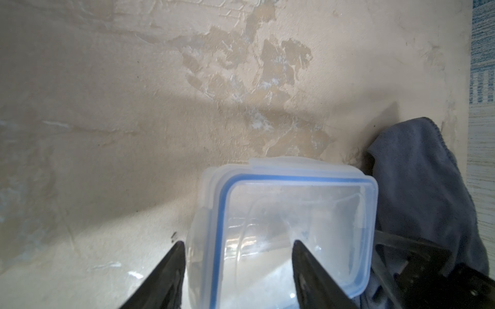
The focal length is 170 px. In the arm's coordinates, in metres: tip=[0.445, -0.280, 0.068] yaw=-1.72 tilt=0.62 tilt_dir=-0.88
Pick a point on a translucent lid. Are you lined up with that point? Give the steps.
Translucent lid: at (251, 237)
Where the gripper would land, going straight down: (214, 217)
Error right in the picture ≈ 0.026 m
Error up in the picture ≈ -0.014 m
Picture right, in the arm's axes = (cos(yaw), sin(yaw)) = (cos(-1.72), sin(-1.72)) = (-0.149, -0.989)
Picture up, in the arm's axes = (-sin(yaw), cos(yaw)) = (0.989, -0.149)
Move = error right × picture right + error up × picture up = 0.026 × (-0.149, -0.989) + (-0.014) × (0.989, -0.149) = (-0.018, -0.024) m
New position = tip + move = (0.445, -0.280) + (-0.018, -0.024) = (0.427, -0.304) m
Length of the move = √((-0.018)² + (-0.024)²) = 0.030 m
Lined up (within 0.02 m)? 0.030 ≥ 0.02, so no
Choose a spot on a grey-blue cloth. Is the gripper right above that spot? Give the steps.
Grey-blue cloth: at (425, 202)
Where the gripper would land, going straight down: (214, 217)
Error right in the picture ≈ 0.215 m
Error up in the picture ≈ -0.003 m
Picture right, in the arm's axes = (cos(yaw), sin(yaw)) = (cos(-1.72), sin(-1.72)) = (-0.149, -0.989)
Picture up, in the arm's axes = (-sin(yaw), cos(yaw)) = (0.989, -0.149)
Move = error right × picture right + error up × picture up = 0.215 × (-0.149, -0.989) + (-0.003) × (0.989, -0.149) = (-0.035, -0.212) m
New position = tip + move = (0.445, -0.280) + (-0.035, -0.212) = (0.410, -0.492) m
Length of the move = √((-0.035)² + (-0.212)²) = 0.215 m
Lined up (within 0.02 m)? 0.215 ≥ 0.02, so no
